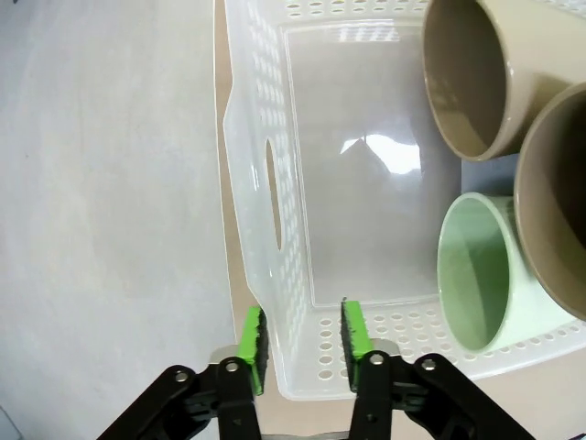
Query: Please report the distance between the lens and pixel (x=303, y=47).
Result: Looking through the camera, pixel (x=303, y=47) is about 21.0cm away.
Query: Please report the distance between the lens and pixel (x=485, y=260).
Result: Looking through the camera, pixel (x=485, y=260) is about 18.0cm away.
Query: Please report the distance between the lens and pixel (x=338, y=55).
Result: Looking through the camera, pixel (x=338, y=55) is about 21.0cm away.
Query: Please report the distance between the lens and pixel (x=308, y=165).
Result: Looking through the camera, pixel (x=308, y=165) is about 22.7cm away.
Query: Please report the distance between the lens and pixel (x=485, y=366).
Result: Looking through the camera, pixel (x=485, y=366) is about 15.4cm away.
